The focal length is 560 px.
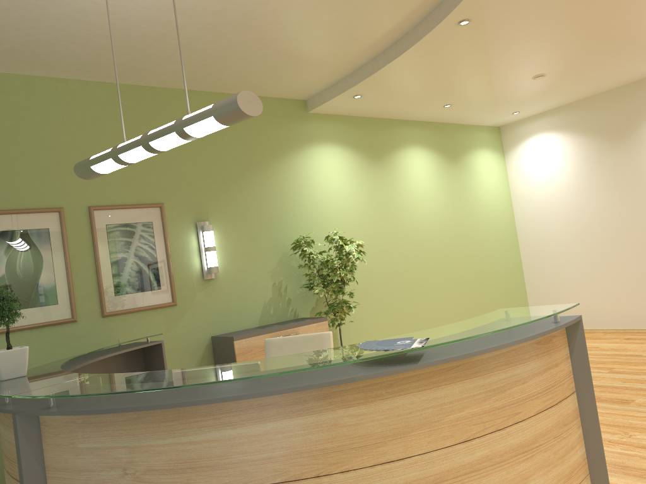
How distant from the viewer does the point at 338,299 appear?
19.9ft

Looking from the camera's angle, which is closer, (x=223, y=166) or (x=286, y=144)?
(x=223, y=166)

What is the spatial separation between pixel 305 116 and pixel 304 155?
48 centimetres

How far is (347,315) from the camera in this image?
665cm

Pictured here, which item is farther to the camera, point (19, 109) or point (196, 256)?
point (196, 256)

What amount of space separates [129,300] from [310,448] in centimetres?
353

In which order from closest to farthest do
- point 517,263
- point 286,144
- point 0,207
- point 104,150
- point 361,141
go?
point 0,207
point 104,150
point 286,144
point 361,141
point 517,263

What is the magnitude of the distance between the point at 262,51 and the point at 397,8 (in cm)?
127

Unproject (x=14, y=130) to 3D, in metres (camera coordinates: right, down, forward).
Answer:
(-2.60, -0.94, 4.72)

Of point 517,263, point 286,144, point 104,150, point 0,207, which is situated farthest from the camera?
point 517,263

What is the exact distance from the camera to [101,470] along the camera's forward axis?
2.17 meters

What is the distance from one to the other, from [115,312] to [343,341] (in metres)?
2.67

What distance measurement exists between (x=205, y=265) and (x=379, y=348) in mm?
3672

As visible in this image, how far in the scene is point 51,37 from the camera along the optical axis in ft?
13.9

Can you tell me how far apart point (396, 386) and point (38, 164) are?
13.1ft

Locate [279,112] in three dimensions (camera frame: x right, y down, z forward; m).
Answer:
(-0.50, -1.49, 6.42)

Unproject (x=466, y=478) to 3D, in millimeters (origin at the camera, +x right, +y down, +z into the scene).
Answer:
(557, 917, 2171)

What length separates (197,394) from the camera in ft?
6.89

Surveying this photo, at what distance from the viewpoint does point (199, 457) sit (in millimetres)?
2060

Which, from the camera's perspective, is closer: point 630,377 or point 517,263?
point 630,377

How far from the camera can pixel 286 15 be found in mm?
4419

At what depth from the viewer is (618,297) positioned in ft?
25.7

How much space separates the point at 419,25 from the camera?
4928mm
